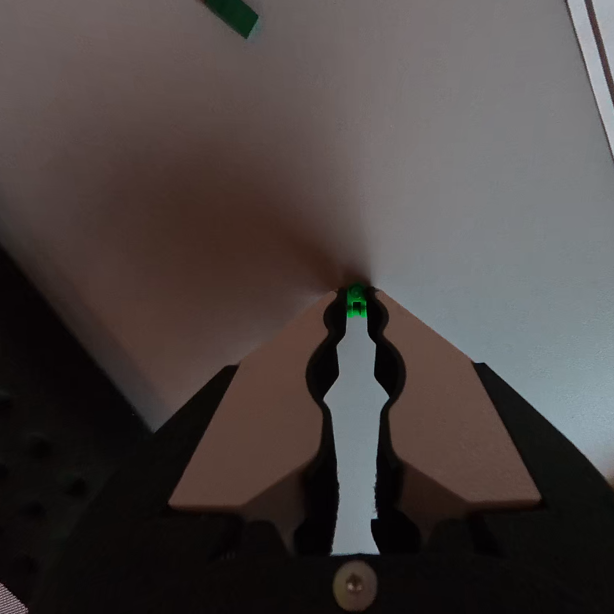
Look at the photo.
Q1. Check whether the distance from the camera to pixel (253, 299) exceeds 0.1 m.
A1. Yes

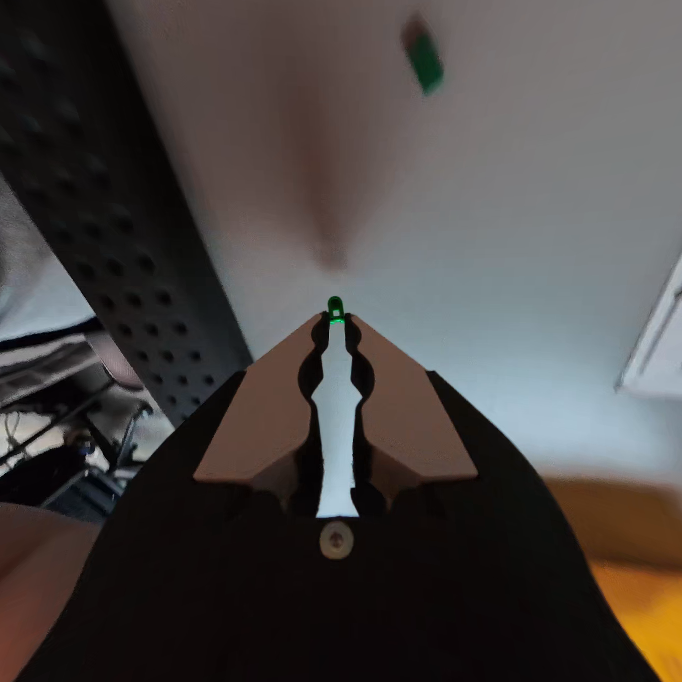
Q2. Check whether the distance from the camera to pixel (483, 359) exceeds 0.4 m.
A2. No

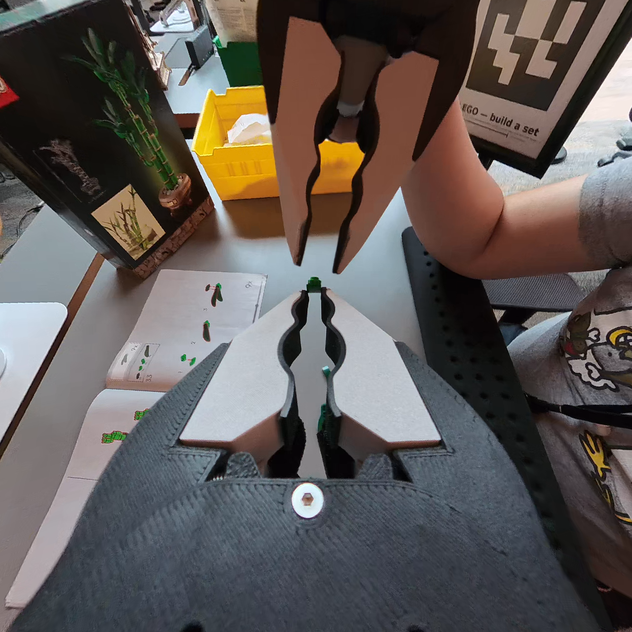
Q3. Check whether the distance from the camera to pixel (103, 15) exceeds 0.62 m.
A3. No

